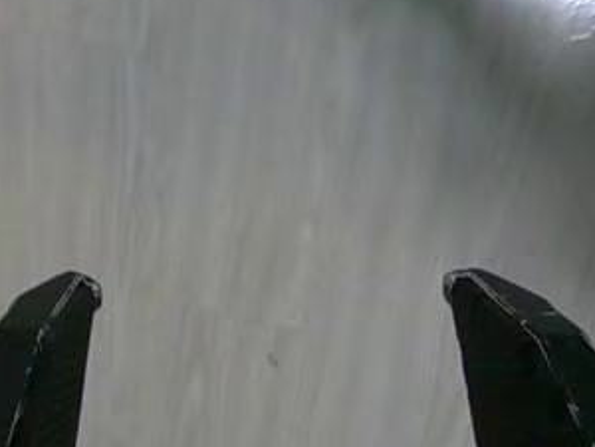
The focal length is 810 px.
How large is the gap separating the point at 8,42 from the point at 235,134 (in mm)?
226

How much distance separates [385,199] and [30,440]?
57.5 cm

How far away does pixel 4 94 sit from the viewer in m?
0.712

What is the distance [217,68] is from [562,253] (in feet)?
0.989

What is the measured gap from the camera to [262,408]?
0.740 metres

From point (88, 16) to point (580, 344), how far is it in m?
0.642

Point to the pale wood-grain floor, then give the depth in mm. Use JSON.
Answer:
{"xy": [235, 42], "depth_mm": 637}

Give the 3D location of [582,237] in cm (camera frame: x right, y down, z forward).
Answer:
(20.9, 0.9, 62.0)

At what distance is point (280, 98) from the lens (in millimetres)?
643

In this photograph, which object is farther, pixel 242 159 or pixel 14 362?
pixel 242 159

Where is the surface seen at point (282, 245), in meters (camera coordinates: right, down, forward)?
(-0.013, 0.017, 0.684)

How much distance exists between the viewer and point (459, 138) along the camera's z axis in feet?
2.029

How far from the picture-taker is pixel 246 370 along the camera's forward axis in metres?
0.734

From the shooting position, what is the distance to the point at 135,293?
748mm

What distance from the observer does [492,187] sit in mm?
623

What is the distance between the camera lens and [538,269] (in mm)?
634

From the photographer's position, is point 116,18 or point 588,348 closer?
point 588,348
